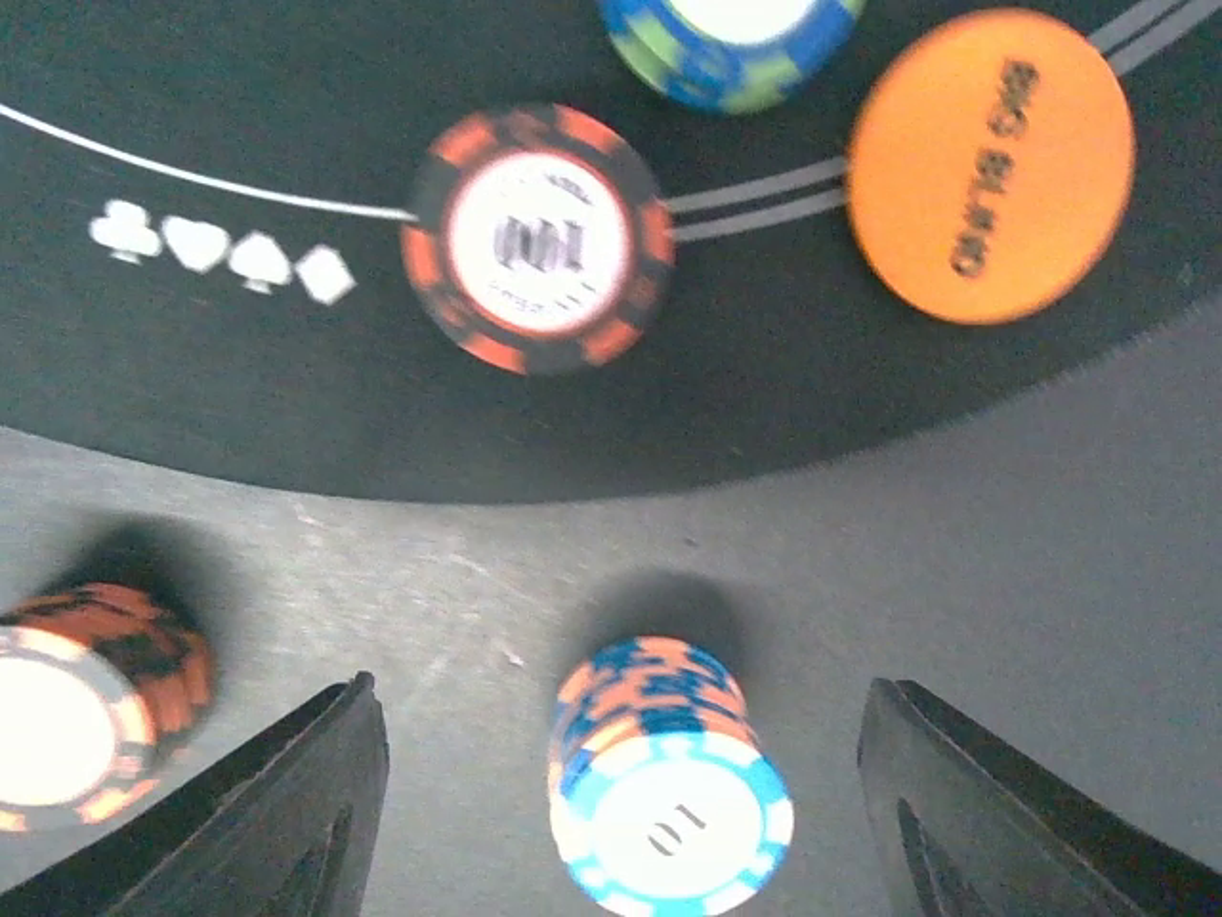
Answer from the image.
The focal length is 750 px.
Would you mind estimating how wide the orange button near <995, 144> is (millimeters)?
I'd put it at 49mm.
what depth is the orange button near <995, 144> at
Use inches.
Approximately 4.9in.
